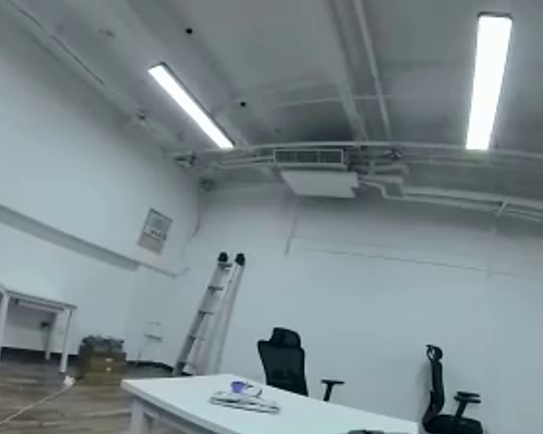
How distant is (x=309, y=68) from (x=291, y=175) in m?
1.20

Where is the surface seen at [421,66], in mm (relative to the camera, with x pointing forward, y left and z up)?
(2436, -1266, 1460)

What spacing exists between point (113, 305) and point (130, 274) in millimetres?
463

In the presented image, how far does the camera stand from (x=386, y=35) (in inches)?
91.54

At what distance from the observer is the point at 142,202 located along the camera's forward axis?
4084 mm

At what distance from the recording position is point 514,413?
1.76 metres

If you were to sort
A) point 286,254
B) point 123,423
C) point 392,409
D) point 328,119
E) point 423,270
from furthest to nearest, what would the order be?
point 286,254 > point 328,119 > point 423,270 > point 392,409 > point 123,423

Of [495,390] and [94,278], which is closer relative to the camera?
[495,390]

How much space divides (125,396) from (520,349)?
4054 millimetres

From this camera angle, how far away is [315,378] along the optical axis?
9.578ft

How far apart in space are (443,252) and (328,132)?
77.78 inches

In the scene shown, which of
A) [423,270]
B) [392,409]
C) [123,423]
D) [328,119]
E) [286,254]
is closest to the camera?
[123,423]

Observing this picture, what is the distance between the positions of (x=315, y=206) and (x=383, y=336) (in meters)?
1.94

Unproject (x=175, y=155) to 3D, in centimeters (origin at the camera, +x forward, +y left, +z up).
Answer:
(426.4, 132.5, 85.4)

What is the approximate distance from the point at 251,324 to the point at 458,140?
11.039 ft

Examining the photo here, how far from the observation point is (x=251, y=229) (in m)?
4.27

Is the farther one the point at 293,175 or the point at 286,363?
the point at 293,175

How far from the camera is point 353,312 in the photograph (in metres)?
3.06

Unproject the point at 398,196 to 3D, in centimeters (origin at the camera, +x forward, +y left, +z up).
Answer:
(306.7, -136.6, 27.0)

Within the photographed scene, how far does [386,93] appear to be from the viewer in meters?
2.87

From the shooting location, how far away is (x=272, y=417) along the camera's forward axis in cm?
74.3

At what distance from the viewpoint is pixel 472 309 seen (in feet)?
8.06

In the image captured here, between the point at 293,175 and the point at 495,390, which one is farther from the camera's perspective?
the point at 293,175
